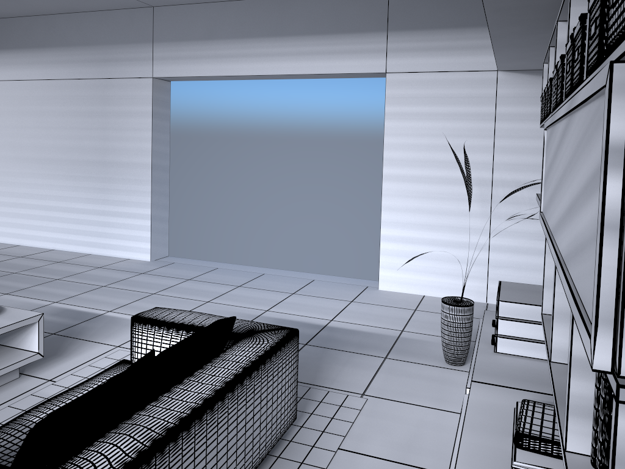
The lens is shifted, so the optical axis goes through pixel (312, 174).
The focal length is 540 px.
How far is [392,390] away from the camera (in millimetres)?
3277

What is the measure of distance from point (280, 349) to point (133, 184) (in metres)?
4.61

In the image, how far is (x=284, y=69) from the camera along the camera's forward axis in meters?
5.82

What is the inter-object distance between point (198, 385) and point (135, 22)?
213 inches

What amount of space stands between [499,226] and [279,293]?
7.28 ft

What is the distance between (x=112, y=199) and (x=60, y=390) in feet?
12.6

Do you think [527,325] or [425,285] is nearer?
[527,325]

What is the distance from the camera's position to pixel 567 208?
3.98 ft

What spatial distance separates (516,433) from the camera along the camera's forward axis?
5.48ft

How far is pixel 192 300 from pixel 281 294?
0.85m

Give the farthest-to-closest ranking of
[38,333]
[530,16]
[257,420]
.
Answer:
[38,333] > [530,16] > [257,420]

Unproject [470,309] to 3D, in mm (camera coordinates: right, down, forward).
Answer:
(1055, 904, 3598)

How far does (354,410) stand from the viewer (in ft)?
9.87

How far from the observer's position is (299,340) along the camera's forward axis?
407cm

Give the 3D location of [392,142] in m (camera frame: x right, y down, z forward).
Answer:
(0.81, -0.32, 5.44)

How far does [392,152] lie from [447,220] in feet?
2.83

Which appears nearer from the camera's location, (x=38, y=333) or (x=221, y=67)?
(x=38, y=333)

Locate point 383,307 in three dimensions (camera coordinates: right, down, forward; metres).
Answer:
(0.66, 1.22, 4.96)

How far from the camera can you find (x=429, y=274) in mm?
5367

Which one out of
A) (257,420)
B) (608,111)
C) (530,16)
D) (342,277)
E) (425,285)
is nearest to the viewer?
(608,111)

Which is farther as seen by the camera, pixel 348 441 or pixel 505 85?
pixel 505 85

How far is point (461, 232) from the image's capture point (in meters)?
5.24

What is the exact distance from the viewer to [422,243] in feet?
17.7
